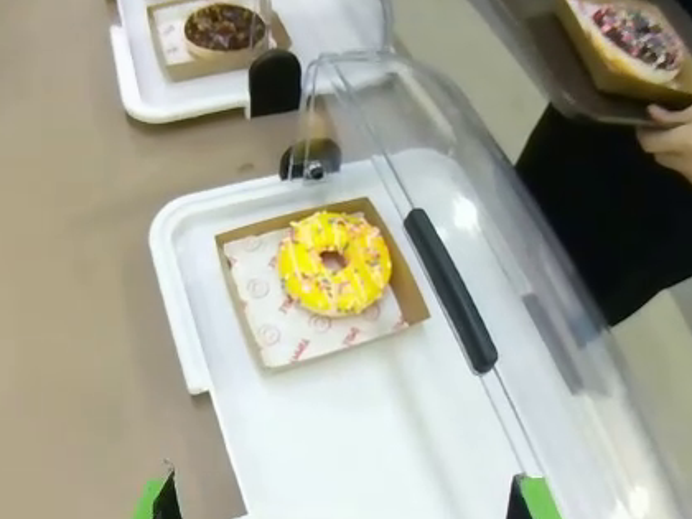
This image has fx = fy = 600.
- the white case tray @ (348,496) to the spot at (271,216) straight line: 25 centimeters
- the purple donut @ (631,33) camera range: 47 centimeters
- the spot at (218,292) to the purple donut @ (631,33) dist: 43 centimeters
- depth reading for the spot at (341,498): 42 centimeters
